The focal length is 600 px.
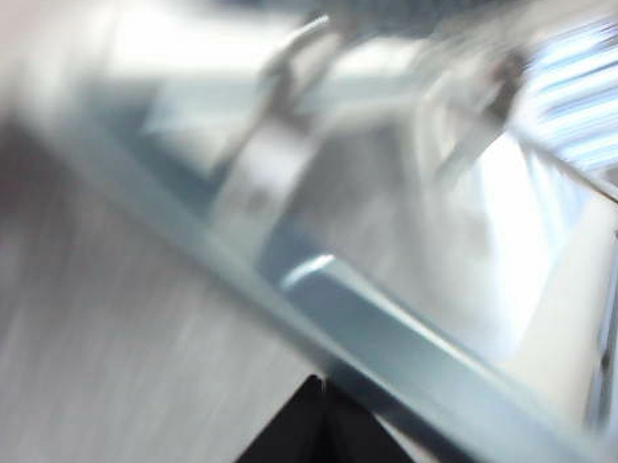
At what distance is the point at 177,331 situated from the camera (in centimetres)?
22.3

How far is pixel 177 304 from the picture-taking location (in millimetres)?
226

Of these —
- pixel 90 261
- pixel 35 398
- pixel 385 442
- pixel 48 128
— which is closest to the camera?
pixel 385 442

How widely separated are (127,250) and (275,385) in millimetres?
92

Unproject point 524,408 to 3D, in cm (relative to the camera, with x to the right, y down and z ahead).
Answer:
(4.3, 3.6, 11.9)

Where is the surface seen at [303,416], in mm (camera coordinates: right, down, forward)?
(-1, 31, 101)

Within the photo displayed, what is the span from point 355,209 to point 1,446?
236 mm

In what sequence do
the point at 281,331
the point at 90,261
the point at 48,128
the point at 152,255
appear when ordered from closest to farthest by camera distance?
the point at 281,331, the point at 48,128, the point at 90,261, the point at 152,255

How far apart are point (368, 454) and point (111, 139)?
9.7 centimetres

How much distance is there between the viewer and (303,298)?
11.6 cm

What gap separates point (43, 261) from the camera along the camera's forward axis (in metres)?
0.184

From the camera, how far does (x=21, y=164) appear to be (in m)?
0.186

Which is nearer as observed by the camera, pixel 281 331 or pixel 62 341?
pixel 281 331

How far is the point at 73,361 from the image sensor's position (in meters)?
0.185

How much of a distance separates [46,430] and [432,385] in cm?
11.9

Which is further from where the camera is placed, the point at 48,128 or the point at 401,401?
the point at 48,128

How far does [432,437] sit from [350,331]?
24 millimetres

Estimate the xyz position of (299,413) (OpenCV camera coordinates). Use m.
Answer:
(-0.002, 0.031, 0.102)

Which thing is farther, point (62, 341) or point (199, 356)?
point (199, 356)

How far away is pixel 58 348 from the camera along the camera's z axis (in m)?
0.183

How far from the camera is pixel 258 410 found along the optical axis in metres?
0.248

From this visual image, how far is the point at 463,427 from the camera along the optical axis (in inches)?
4.25

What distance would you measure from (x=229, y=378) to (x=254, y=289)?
0.439 feet
